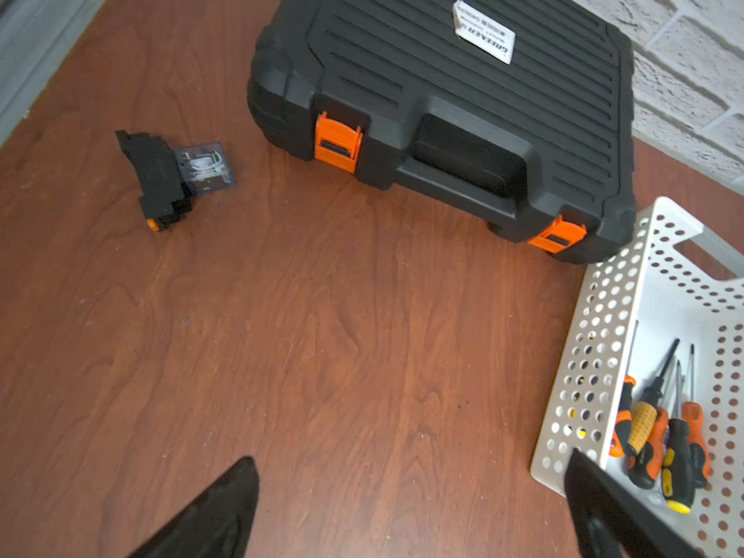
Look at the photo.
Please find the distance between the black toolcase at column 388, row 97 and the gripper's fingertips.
24.6 centimetres
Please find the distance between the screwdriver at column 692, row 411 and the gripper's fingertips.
42.4 centimetres
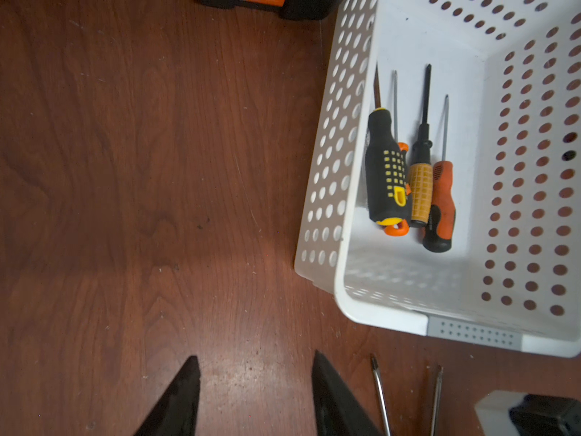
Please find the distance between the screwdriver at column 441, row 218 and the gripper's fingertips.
22.3 centimetres
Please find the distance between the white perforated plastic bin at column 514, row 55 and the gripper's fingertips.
38.3 centimetres
